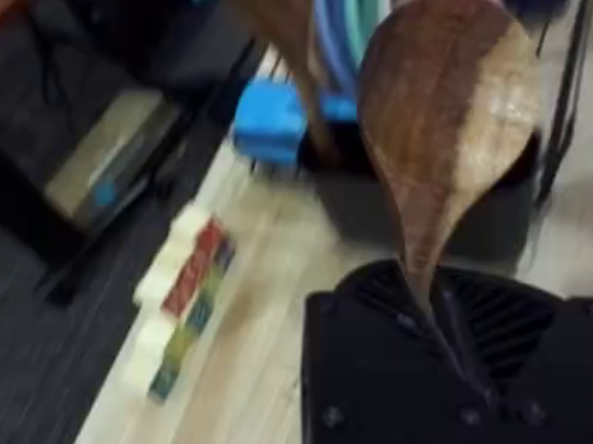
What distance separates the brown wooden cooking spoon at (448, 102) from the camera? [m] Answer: 0.206
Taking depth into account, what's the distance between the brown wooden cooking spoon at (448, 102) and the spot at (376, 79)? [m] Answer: 0.028
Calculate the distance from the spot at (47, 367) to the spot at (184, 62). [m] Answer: 0.975
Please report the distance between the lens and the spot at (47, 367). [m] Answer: 1.628
